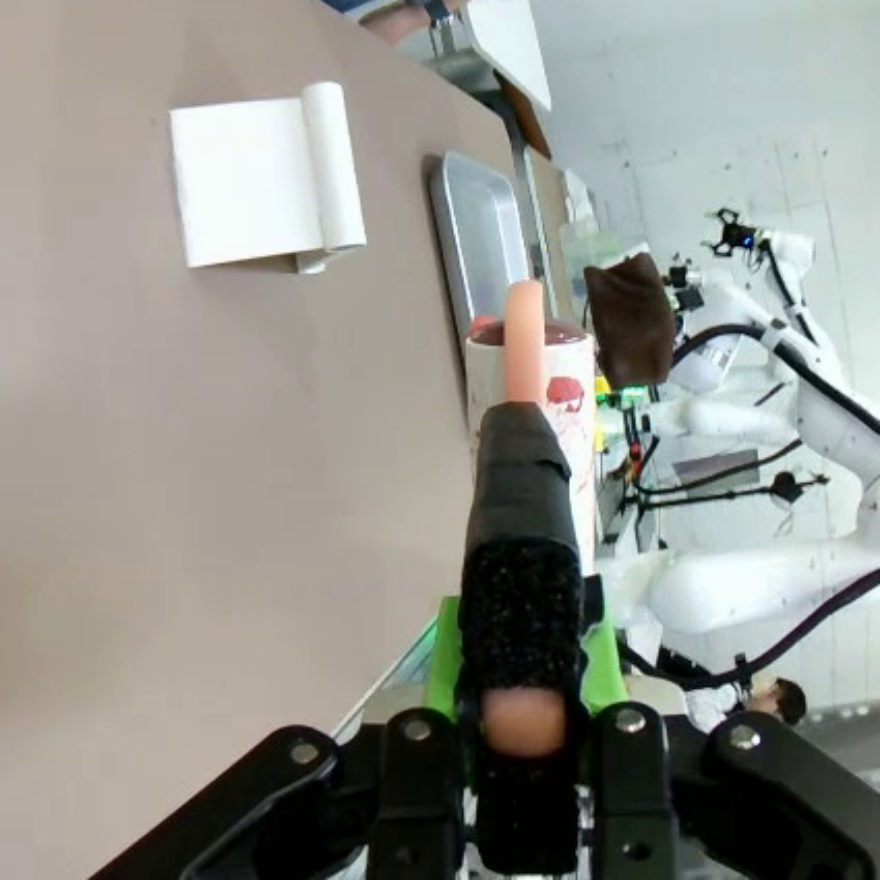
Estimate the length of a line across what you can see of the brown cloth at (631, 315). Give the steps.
Real size: about 15.2 cm
Edge pixels: (622, 261), (644, 383)
Size in pixels = sqrt((644 - 622)^2 + (383 - 261)^2) = 124 px
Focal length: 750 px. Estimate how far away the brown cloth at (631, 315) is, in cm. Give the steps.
Depth = focal length * real size / size in pixels = 750 * 15.2 / 124 = 91.9 cm
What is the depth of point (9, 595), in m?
0.281
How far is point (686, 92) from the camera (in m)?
3.450
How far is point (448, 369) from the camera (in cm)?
81.6
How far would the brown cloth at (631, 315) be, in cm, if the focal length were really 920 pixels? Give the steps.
Depth = focal length * real size / size in pixels = 920 * 15.2 / 124 = 112.8 cm
